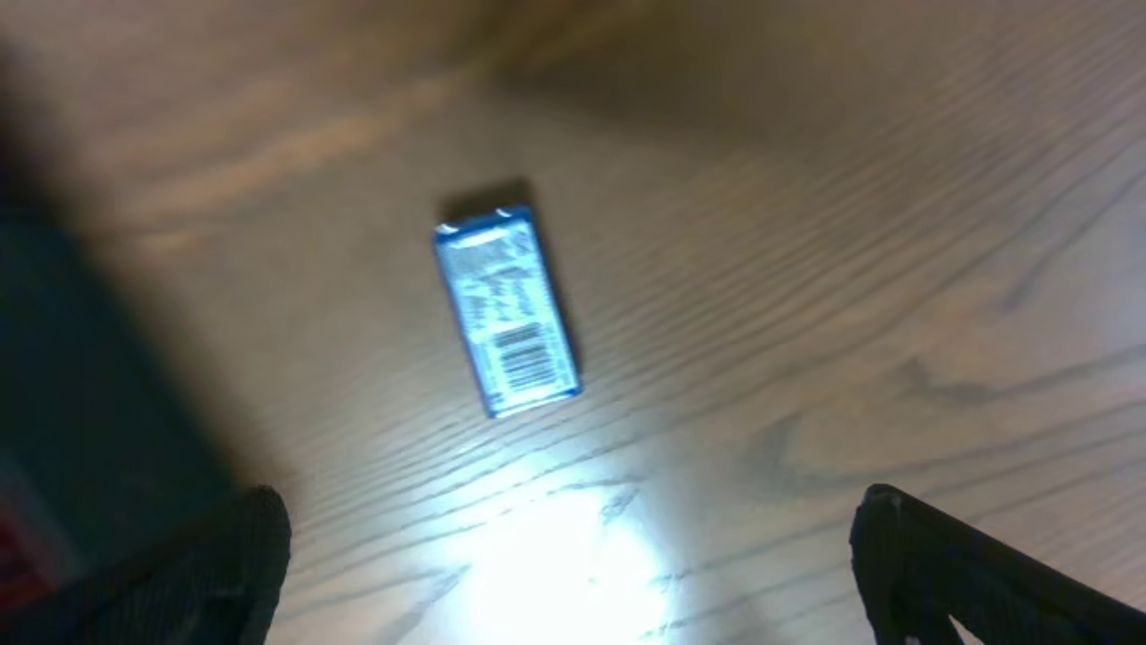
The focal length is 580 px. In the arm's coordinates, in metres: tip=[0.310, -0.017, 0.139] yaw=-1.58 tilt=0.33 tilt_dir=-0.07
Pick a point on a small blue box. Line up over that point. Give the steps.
Small blue box: at (491, 257)
Where the gripper would land: (562, 378)
Gap right in the picture ~ -0.026 m
Gap up in the picture ~ 0.046 m
Picture right, in the arm's axes = (cos(yaw), sin(yaw)) = (cos(-1.58), sin(-1.58)) = (-0.009, -1.000)
Picture up, in the arm's axes = (-sin(yaw), cos(yaw)) = (1.000, -0.009)
Move = gap right * picture right + gap up * picture up = -0.026 * (-0.009, -1.000) + 0.046 * (1.000, -0.009) = (0.046, 0.026) m
Target = tip + move = (0.310, -0.017) + (0.046, 0.026) = (0.356, 0.009) m
Length of the move = sqrt(0.046**2 + 0.026**2) = 0.053 m
Lined up to begin with (within 0.02 m)? 0.053 >= 0.02, so no
